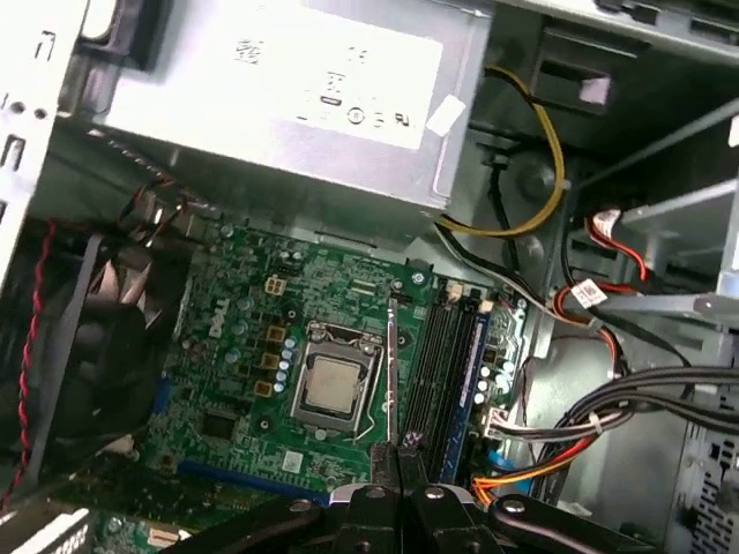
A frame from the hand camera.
Give me the depth of pixel (335,204). Tell me briefly.

Looking through the camera, pixel (335,204) is about 0.209 metres away.

Depth of pixel (497,313) from the viewer? Tell me briefly.

Pixel (497,313) appears at a camera distance of 0.311 metres.

Depth ordering question: pixel (40,148) in front of pixel (170,395) relative to the camera?

Yep

Guess how far pixel (692,70) is from the lens. Tell me briefly.

Pixel (692,70) is at a depth of 0.204 metres.

pixel (188,176) or pixel (352,194) nearer to camera
Tell me briefly.

The nearer to the camera, of pixel (188,176) and pixel (352,194), is pixel (352,194).

